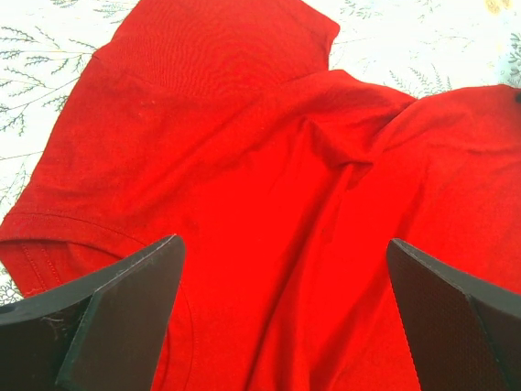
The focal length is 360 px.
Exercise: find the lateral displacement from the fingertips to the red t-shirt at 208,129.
63 millimeters to the left.
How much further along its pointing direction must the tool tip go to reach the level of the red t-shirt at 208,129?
152 millimeters.
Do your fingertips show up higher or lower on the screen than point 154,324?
Higher.
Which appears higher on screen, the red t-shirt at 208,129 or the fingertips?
The red t-shirt at 208,129.
